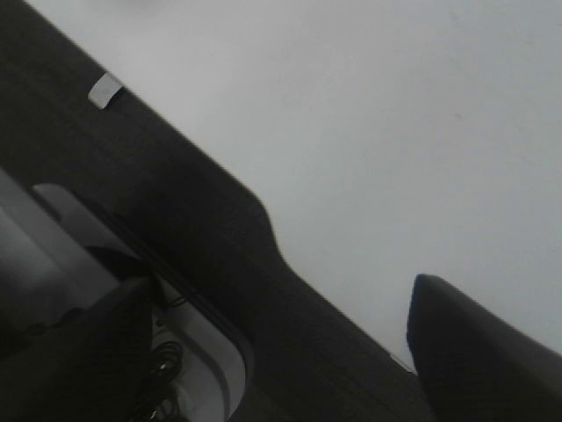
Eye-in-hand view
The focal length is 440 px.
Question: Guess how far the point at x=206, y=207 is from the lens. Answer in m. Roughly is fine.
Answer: 1.07 m

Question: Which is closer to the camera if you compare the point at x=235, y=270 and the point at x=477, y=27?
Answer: the point at x=477, y=27

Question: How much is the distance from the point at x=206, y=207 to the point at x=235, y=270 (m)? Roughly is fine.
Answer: 0.17 m

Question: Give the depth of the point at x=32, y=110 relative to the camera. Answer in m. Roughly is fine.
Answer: 1.12 m

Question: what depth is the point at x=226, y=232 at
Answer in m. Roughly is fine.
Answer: 1.07 m

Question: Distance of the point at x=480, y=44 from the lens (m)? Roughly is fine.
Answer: 0.34 m

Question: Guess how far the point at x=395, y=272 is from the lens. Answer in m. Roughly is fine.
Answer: 0.31 m

